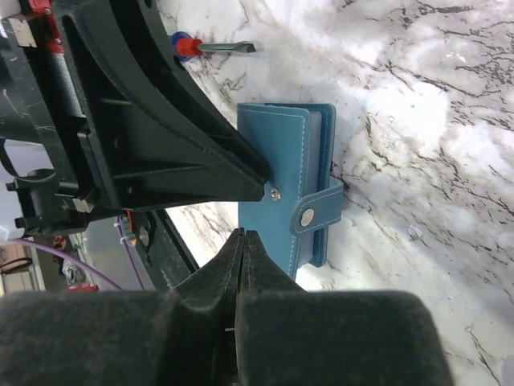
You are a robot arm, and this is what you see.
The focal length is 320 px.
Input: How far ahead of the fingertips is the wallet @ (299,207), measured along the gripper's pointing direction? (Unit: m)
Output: 0.015
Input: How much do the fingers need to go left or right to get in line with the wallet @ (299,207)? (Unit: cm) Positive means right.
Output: 2.6
